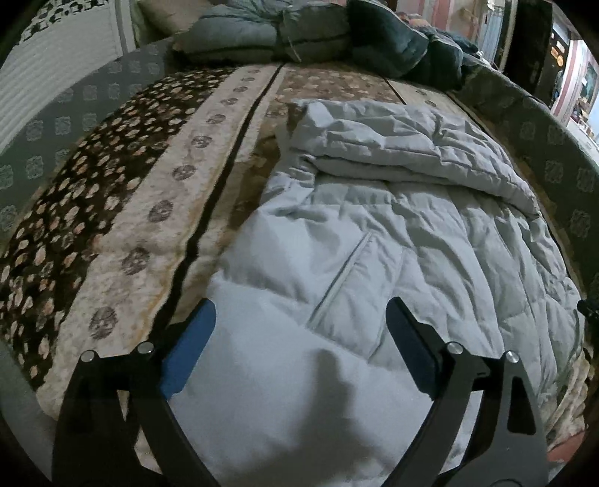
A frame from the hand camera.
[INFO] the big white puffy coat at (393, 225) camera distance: 0.23 metres
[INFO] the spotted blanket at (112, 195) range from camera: 0.33 metres
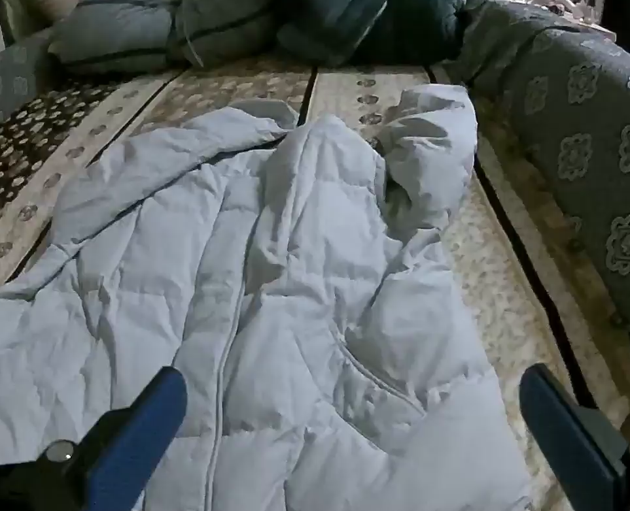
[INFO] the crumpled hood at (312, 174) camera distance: 0.45 metres
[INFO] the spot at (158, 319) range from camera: 0.36 metres
